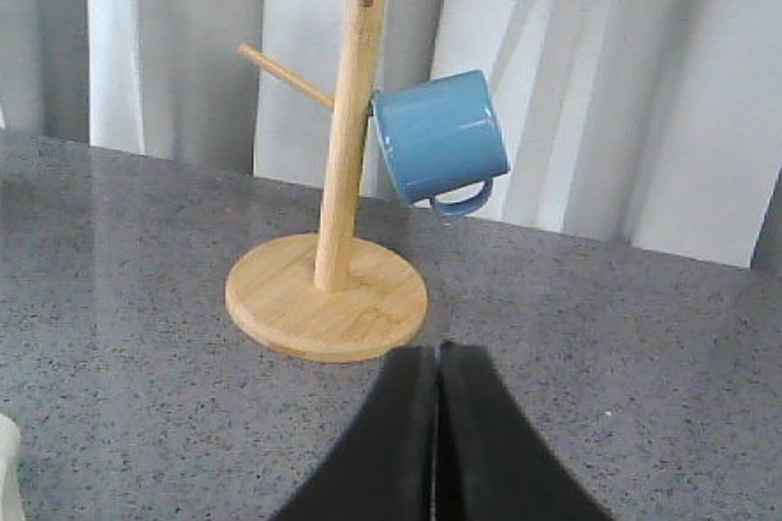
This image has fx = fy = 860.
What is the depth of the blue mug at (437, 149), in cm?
49.6
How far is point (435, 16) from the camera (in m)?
0.659
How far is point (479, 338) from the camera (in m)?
0.562
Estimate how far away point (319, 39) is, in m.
0.665
